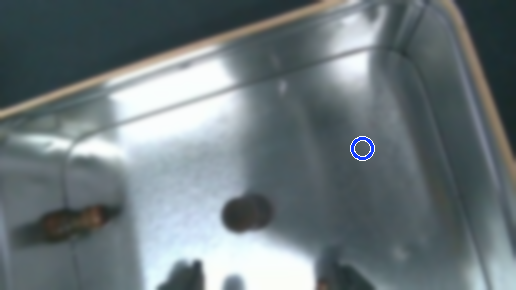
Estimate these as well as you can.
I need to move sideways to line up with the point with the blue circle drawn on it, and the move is 4.3 cm right.
